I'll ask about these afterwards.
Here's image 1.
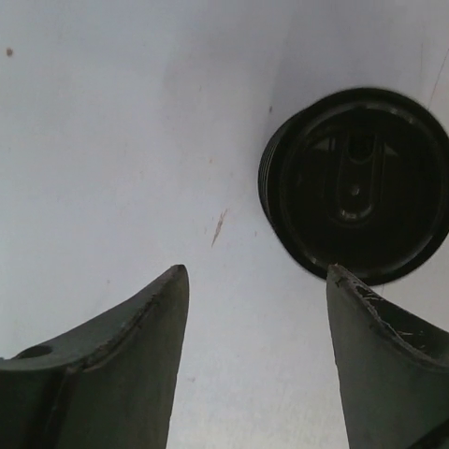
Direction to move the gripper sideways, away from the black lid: left.
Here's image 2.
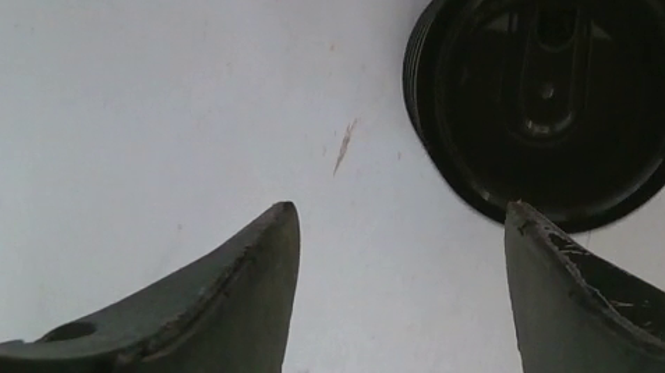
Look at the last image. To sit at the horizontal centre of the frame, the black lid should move left.
